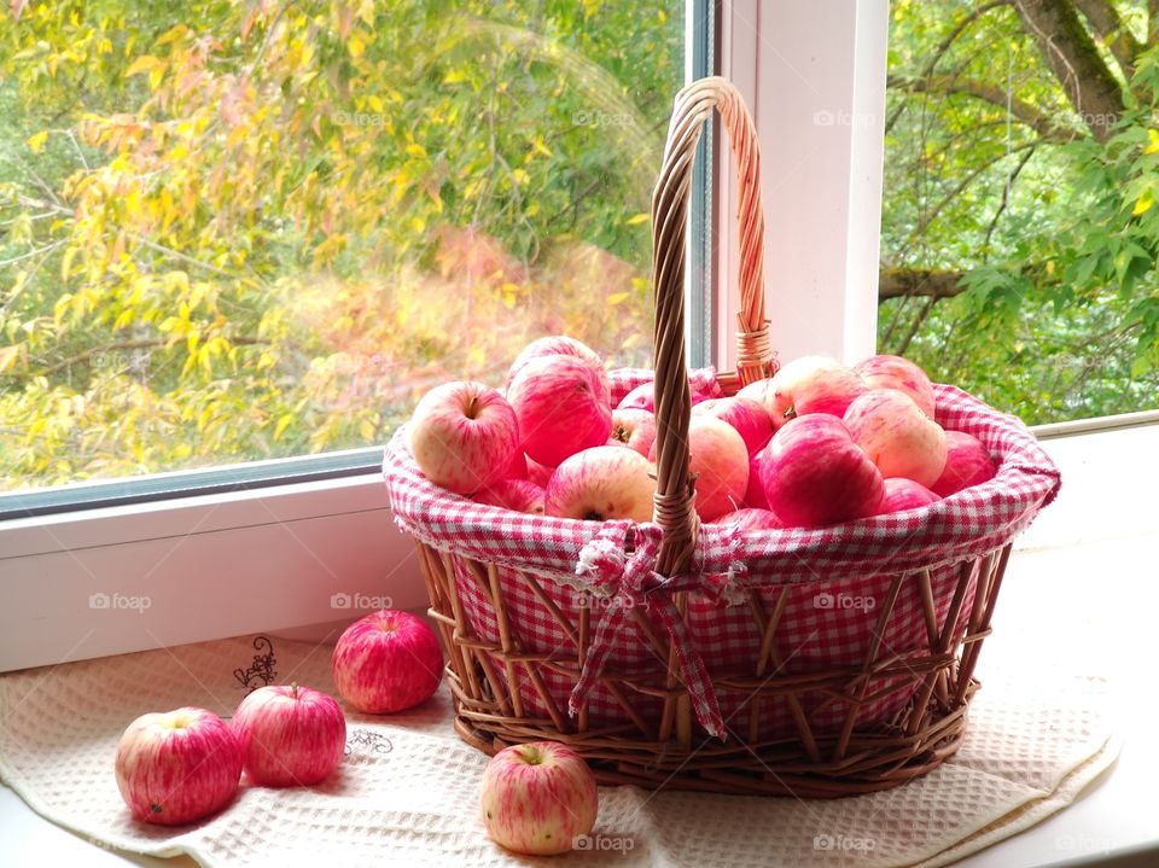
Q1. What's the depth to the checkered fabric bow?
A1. 87.8 centimeters

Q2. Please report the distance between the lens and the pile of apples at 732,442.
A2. 96.9 centimeters

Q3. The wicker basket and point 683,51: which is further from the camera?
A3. Point 683,51

